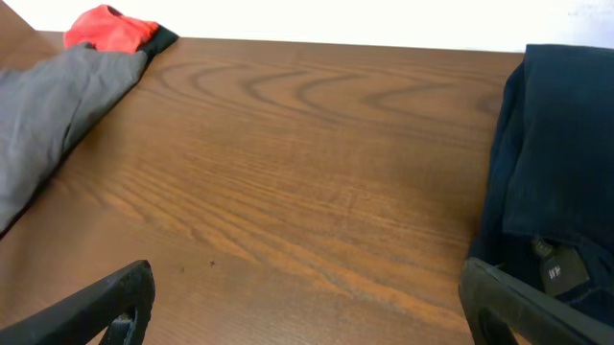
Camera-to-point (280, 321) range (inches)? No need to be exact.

Approx. 12 in

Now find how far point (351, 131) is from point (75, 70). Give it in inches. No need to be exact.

Approx. 21 in

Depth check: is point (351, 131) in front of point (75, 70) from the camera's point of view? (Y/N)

Y

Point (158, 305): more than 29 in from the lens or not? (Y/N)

N

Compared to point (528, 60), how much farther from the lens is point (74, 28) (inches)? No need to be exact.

Approx. 12 in

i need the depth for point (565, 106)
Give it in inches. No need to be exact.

Approx. 10 in

